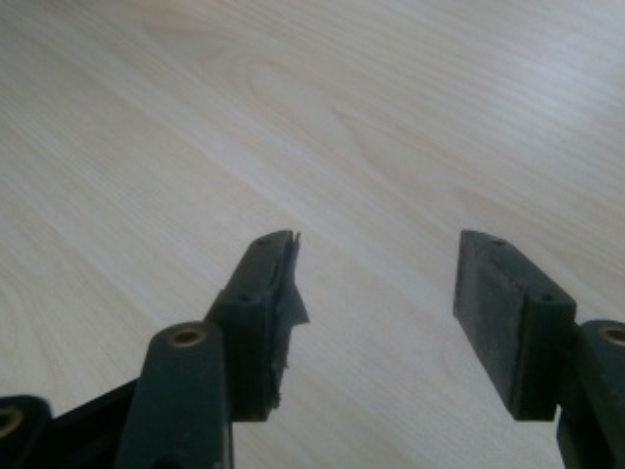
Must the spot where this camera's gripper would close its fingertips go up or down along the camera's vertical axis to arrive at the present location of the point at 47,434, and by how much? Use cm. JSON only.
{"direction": "down", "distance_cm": 1.9}

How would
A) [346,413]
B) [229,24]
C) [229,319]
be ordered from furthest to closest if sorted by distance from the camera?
[229,24] → [346,413] → [229,319]

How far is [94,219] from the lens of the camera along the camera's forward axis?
22.6 cm

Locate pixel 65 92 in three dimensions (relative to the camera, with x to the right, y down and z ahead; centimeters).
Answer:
(-15.4, -8.9, 27.3)

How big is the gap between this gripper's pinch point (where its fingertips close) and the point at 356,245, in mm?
95

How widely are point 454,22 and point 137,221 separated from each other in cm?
23.9

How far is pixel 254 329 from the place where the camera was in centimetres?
7.3

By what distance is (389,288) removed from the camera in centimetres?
19.5

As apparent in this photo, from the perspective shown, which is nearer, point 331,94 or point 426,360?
point 426,360

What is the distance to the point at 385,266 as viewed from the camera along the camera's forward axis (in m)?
0.200

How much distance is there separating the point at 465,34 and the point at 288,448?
268mm

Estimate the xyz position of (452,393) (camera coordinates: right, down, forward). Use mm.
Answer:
(57, 65, 171)

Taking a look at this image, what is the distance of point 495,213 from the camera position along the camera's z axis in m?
0.209

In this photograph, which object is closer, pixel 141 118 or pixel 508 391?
pixel 508 391

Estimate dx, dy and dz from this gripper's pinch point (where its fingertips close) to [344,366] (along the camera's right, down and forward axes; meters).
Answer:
(-0.002, 0.049, 0.068)

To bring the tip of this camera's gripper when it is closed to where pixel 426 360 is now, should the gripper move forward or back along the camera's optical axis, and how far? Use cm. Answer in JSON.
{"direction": "forward", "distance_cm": 6.6}

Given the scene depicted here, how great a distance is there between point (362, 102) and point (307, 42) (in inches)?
2.60

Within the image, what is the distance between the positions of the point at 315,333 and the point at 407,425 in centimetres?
5.3

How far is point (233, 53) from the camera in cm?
28.0

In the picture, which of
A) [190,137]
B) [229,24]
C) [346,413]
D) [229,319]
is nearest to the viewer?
[229,319]

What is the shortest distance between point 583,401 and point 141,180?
22.5 centimetres

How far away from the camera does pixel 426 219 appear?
8.29 inches

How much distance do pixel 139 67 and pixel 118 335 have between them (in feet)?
0.580

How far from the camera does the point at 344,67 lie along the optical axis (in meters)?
0.267

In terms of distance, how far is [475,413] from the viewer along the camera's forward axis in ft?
0.545

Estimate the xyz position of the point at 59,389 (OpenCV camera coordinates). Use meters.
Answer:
(-0.107, 0.066, 0.185)

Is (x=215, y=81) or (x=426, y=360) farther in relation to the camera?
(x=215, y=81)
